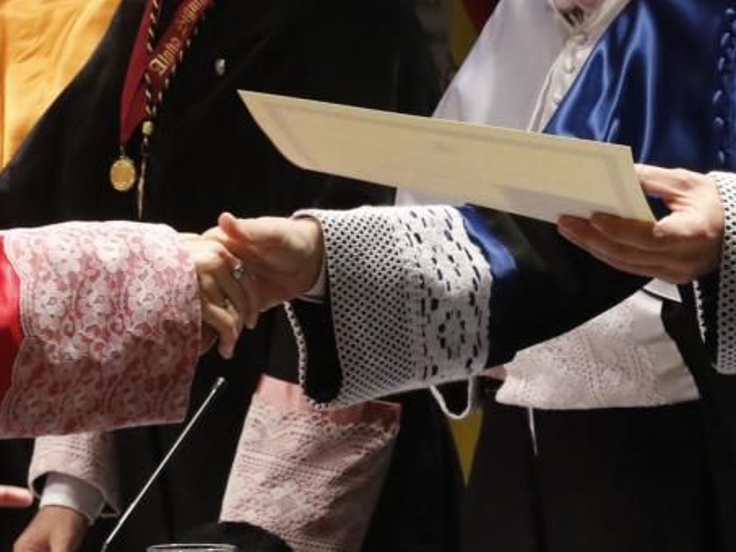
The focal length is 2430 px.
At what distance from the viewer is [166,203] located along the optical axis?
3.55 m

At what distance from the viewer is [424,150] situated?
1.96m

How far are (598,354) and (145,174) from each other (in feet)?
3.11

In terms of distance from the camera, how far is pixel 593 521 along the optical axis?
2919 millimetres

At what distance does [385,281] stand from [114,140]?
1.27 m

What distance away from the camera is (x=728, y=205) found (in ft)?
7.48

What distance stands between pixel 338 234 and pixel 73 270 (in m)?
0.34

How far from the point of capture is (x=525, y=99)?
10.6 ft

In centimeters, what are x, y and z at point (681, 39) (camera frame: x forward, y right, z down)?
(277, 36, -27)

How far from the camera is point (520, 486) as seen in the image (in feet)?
10.2

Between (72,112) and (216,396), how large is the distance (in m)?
0.58

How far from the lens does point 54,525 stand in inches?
132

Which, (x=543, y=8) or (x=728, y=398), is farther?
(x=543, y=8)

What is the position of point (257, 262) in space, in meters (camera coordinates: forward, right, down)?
(2.41, -0.11, -0.01)

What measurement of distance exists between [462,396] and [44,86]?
144 centimetres

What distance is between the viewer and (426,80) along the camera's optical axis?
3.58 metres

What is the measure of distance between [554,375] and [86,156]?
41.0 inches

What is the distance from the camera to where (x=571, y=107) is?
111 inches

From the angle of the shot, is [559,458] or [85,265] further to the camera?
[559,458]

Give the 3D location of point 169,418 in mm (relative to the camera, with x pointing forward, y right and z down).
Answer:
(2313, -189, 135)
